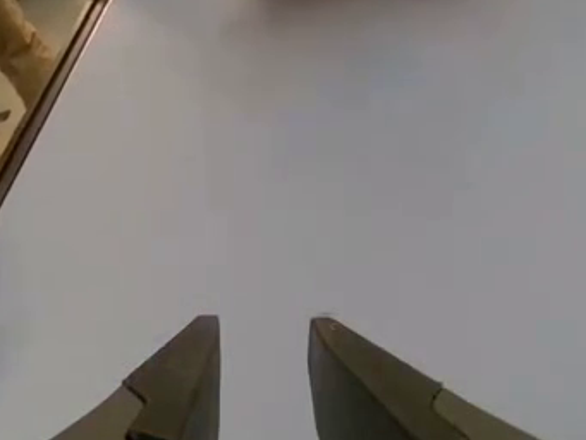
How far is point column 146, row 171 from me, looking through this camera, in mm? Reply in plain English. From the viewpoint of this photo, point column 146, row 171 is 307 millimetres away.
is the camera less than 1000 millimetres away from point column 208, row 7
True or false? true
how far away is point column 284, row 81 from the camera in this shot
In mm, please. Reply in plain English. Seen from the camera, point column 284, row 81 lies at a depth of 337 millimetres.
